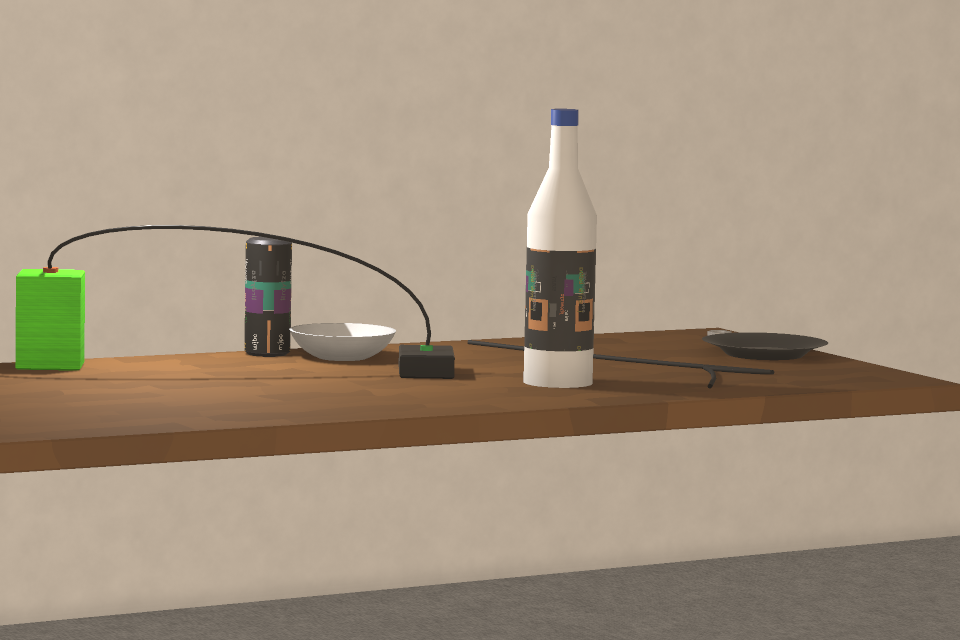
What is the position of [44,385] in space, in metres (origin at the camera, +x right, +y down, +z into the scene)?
(-0.466, 0.070, 3.583)

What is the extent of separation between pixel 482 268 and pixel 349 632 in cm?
81.6

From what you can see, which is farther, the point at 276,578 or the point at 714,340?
the point at 276,578

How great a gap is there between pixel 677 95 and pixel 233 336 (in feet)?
3.491

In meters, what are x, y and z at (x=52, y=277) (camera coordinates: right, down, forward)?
(-0.470, -0.047, 3.682)

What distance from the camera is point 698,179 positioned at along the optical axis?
671.3cm

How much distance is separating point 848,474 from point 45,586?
1.797 metres

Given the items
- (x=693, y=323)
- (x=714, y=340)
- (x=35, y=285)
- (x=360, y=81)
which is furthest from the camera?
(x=693, y=323)

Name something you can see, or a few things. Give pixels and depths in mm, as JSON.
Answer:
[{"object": "can", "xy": [268, 297], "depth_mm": 3826}]

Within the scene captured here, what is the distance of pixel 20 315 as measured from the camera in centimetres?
368.6

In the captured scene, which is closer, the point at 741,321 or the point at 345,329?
the point at 345,329

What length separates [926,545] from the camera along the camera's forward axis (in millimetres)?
7035

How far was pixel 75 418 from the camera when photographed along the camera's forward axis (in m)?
3.368

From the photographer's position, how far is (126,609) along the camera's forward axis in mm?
6203

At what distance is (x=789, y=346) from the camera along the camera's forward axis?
3981mm

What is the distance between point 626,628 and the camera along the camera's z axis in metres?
6.174

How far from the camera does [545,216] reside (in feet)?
11.918

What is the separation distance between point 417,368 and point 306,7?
2632mm
